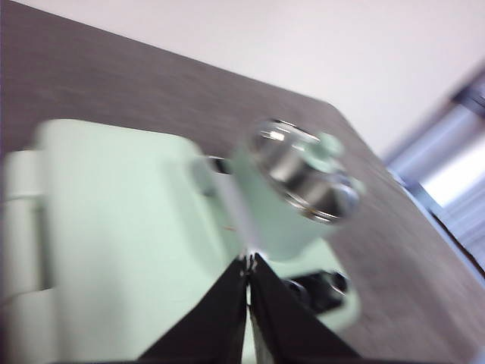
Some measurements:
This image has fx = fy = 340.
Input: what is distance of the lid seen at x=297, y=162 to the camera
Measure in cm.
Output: 37.5 centimetres
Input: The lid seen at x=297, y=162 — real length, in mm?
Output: 148 millimetres
